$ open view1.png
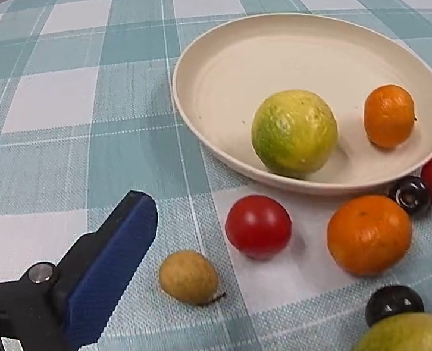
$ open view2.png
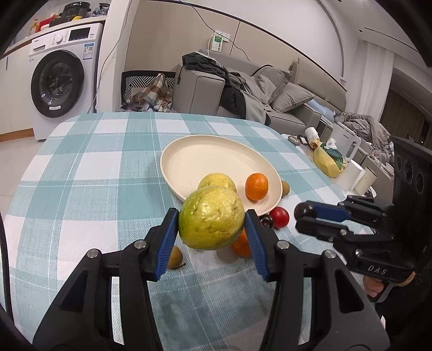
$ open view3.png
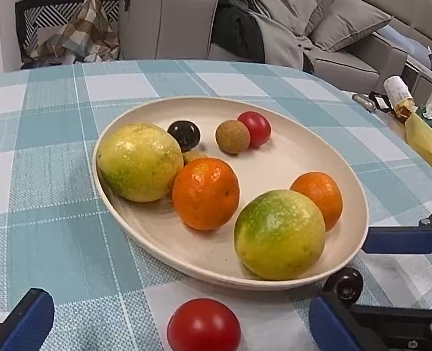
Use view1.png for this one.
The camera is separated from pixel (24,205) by 205mm.
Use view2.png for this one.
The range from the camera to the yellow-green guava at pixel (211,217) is 102mm.
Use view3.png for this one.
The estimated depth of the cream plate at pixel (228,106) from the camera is 287mm.
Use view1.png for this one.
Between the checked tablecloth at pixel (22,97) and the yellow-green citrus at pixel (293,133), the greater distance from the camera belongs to the checked tablecloth.
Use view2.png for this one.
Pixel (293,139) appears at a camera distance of 783mm.
